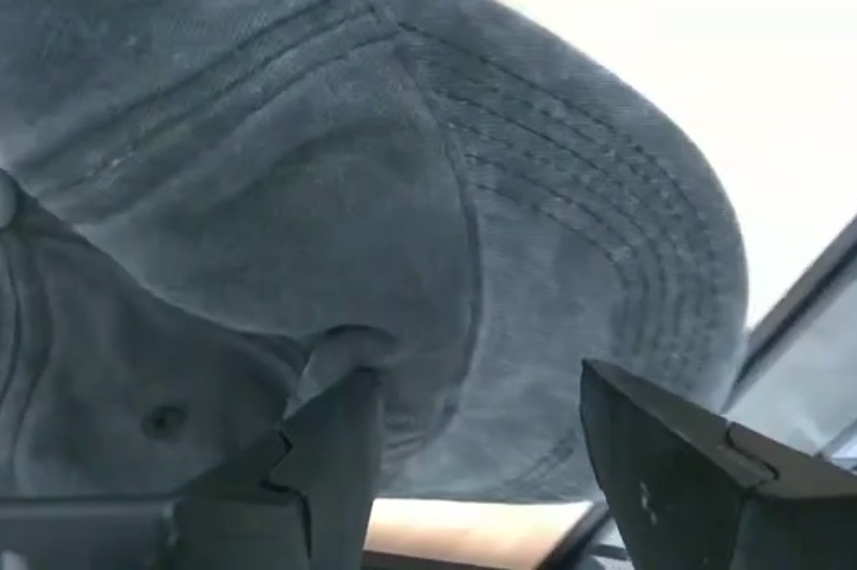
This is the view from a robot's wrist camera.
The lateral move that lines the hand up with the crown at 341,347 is 0.028 meters to the left.
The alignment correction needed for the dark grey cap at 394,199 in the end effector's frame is 0.017 meters to the left and 0.036 meters up.
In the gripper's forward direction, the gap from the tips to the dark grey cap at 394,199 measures 0.006 meters.
